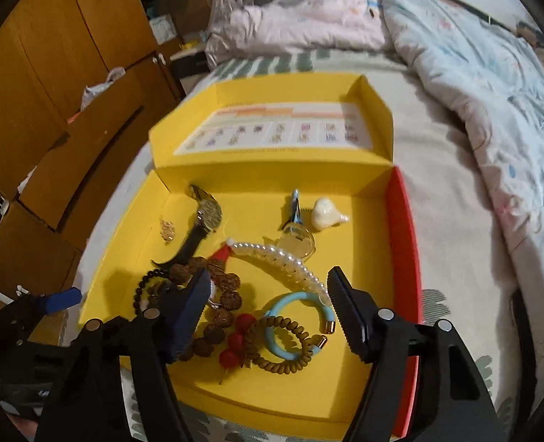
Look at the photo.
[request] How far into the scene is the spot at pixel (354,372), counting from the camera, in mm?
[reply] About 146 mm
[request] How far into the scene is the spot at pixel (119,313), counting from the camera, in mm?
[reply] About 219 mm
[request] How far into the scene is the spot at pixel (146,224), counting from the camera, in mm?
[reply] About 280 mm
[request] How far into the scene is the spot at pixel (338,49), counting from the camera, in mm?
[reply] About 544 mm
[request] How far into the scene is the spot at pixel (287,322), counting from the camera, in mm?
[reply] About 157 mm
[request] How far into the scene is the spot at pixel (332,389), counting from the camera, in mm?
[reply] About 141 mm
